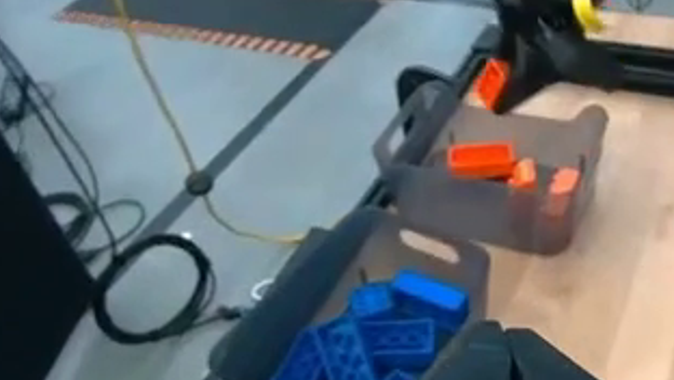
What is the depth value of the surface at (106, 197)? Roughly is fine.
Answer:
~226 centimeters
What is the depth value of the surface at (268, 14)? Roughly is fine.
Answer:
~305 centimeters
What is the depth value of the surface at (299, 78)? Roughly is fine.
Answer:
~261 centimeters
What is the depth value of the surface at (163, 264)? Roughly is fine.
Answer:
~196 centimeters
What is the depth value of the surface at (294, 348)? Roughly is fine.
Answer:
~55 centimeters
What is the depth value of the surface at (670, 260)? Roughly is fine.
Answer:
~59 centimeters
